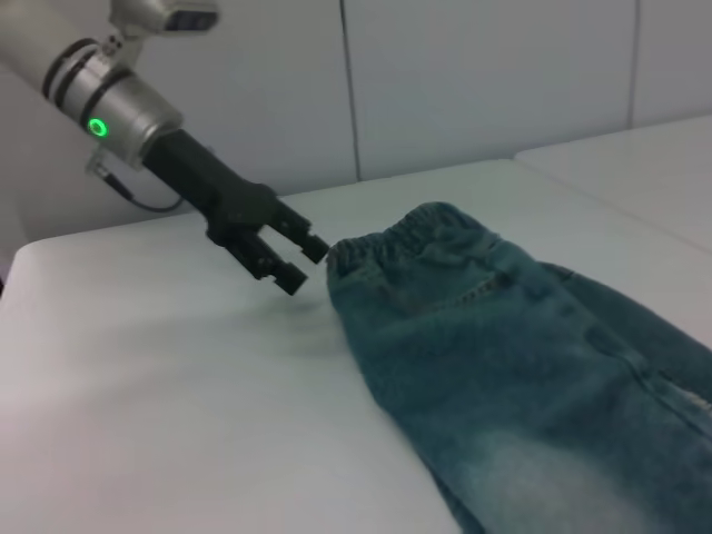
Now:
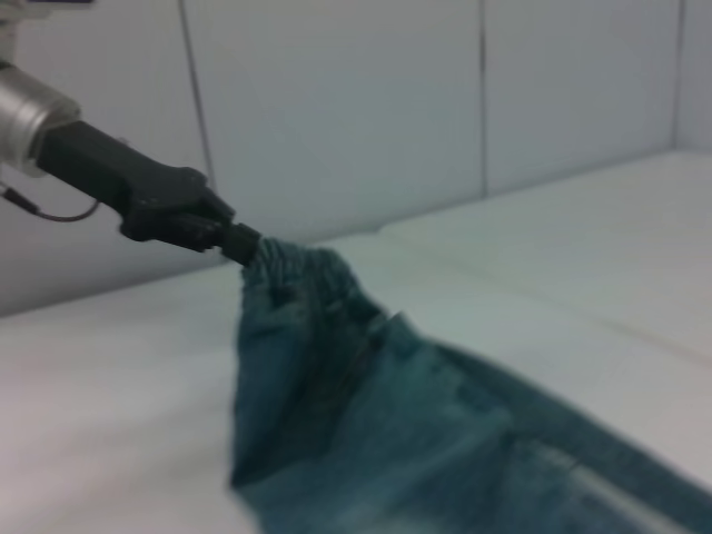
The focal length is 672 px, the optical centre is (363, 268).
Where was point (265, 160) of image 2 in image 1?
[406, 80]
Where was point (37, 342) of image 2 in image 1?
[196, 243]
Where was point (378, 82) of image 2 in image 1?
[529, 0]
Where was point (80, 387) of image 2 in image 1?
[236, 288]
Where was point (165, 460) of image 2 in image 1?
[313, 361]
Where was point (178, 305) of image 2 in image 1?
[318, 219]
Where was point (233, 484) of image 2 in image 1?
[374, 389]
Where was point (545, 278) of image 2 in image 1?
[690, 219]
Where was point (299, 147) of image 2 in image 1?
[441, 67]
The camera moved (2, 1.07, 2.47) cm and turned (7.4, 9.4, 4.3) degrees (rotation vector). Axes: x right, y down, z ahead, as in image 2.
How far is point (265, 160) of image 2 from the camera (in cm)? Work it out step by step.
Same point in image 1: (406, 80)
Lens distortion: small
Without the rotation = (406, 80) rotated by (-7.4, -9.4, -4.3) degrees = (285, 172)
Shift in x = 285 - 265 = 20 px
Pixels from centre = 285 - 363 = -78 px
Depth = (focal length * move right - pixels from centre * move ahead) / shift = (672 * 2 - (-78) * 2.47) / 20 = (1344 - (-192.66)) / 20 = 1536.66 / 20 = 76.8 cm
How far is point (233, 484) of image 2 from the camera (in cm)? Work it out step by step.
Same point in image 1: (374, 389)
Lens distortion: small
Without the rotation = (374, 389) rotated by (-7.4, -9.4, -4.3) degrees = (274, 486)
Shift in x = 274 - 233 = 41 px
Pixels from centre = 274 - 363 = -89 px
Depth = (focal length * move right - pixels from centre * move ahead) / shift = (672 * 2 - (-89) * 2.47) / 41 = (1344 - (-219.83)) / 41 = 1563.83 / 41 = 38.1 cm
